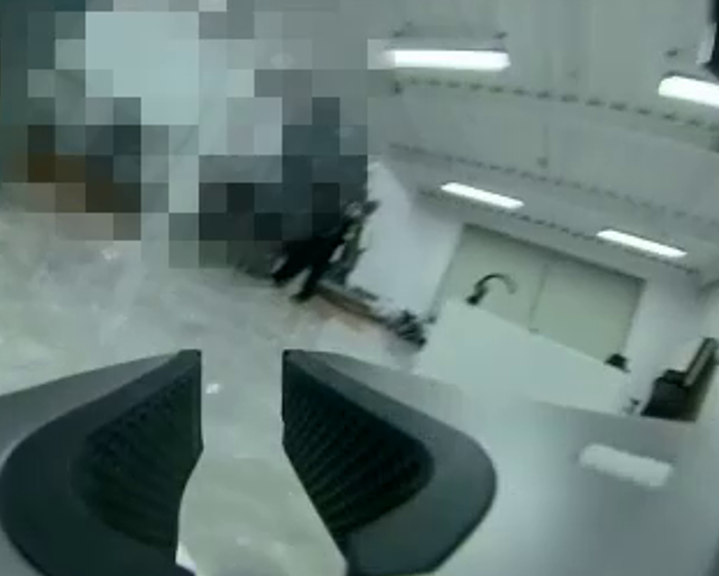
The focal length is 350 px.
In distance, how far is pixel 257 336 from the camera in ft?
5.44

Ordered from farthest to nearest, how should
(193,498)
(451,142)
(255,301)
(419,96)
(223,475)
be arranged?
(451,142) → (419,96) → (255,301) → (223,475) → (193,498)

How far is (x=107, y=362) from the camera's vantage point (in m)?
0.69

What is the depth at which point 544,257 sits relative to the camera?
5952 mm

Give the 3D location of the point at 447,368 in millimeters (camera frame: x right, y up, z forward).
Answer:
(321, -296, 1362)

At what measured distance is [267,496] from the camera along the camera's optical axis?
0.66m

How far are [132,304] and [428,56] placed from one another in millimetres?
2994

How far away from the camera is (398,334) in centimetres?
632.0

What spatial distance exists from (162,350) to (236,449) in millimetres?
388

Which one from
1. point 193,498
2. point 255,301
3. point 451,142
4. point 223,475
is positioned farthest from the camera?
point 451,142

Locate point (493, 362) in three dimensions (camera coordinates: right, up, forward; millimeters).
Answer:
(473, -267, 1313)

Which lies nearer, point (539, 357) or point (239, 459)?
point (239, 459)

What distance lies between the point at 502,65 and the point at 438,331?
2.32m

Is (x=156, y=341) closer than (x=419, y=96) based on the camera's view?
Yes

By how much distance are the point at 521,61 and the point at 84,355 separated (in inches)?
144.10

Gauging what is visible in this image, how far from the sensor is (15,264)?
69.2 cm

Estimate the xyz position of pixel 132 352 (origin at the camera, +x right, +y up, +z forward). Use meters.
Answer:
(-0.566, -0.201, 0.799)

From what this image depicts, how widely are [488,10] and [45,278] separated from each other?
10.940 ft

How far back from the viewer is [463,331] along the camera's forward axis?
1.36m

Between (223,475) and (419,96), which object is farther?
(419,96)

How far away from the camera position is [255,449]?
0.79 meters

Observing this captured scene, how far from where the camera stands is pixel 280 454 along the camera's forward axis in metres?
0.84

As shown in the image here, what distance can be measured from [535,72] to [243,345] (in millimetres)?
3323
